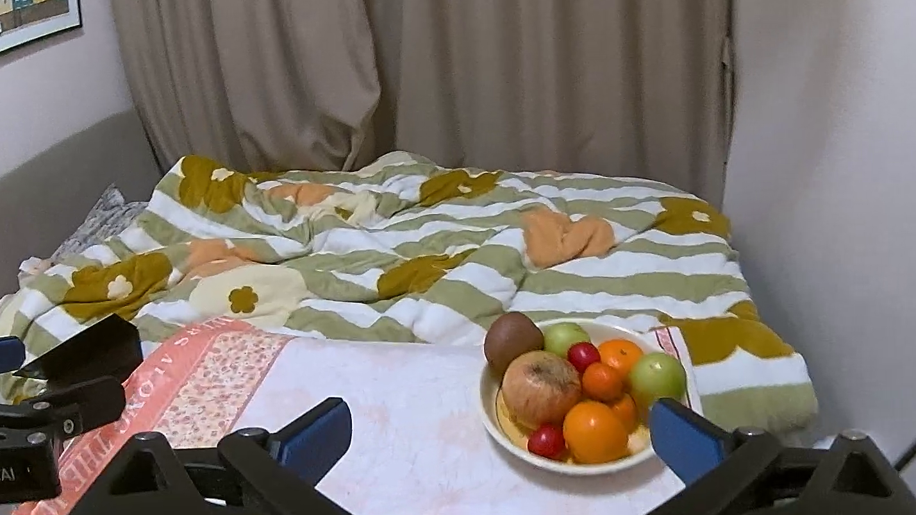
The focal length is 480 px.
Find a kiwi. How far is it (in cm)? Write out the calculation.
Position in the image: (513, 336)
Edges: (485, 356), (535, 323)
Span in the image = sqrt((535 - 485)**2 + (356 - 323)**2) = 60 px
Real span ~ 5.8 cm
Depth = focal length * real span / span in the image = 480 * 5.8 / 60 = 46.4 cm
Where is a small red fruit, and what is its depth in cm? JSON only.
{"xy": [584, 353], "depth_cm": 44.0}
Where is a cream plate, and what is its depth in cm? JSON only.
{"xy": [499, 426], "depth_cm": 42.8}
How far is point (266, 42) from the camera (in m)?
1.271
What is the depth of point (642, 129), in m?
1.504
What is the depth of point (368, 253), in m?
1.057
